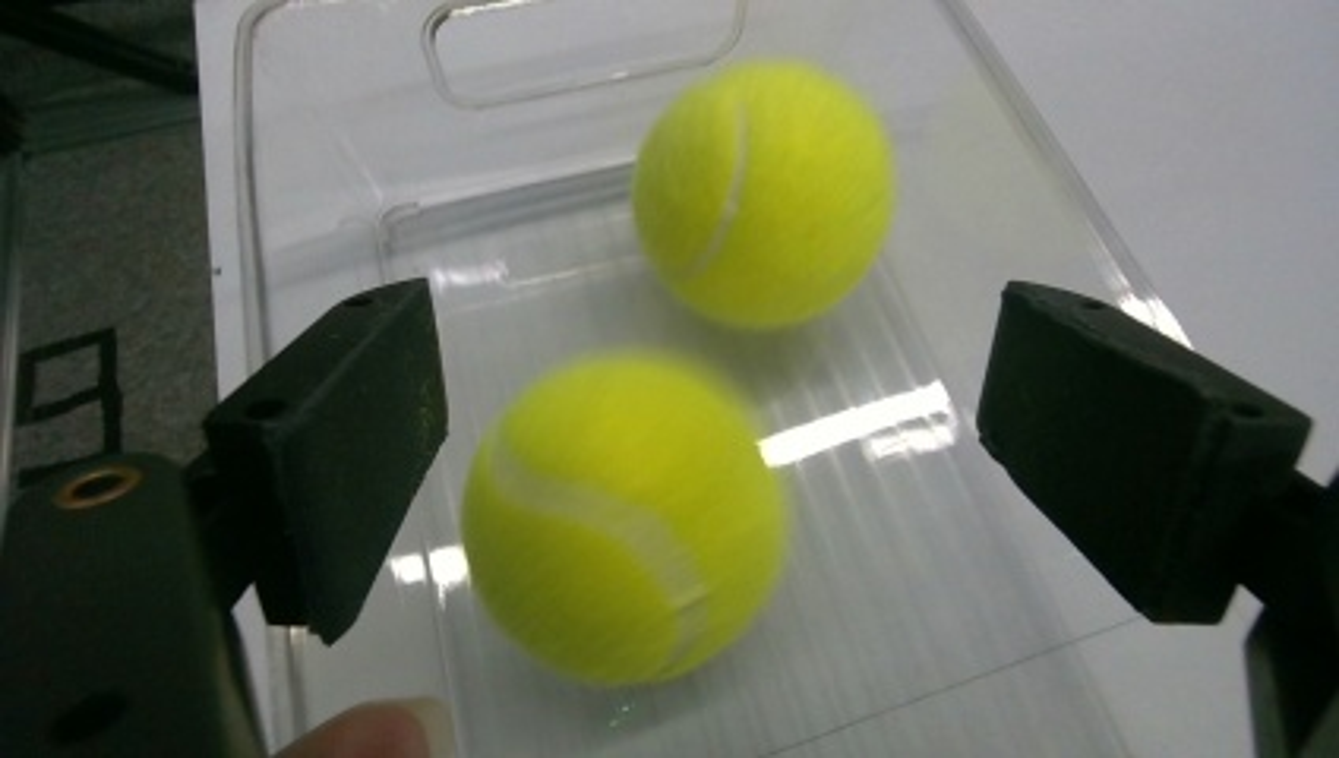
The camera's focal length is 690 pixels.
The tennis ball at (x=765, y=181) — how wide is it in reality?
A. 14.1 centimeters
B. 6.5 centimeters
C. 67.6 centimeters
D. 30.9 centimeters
B
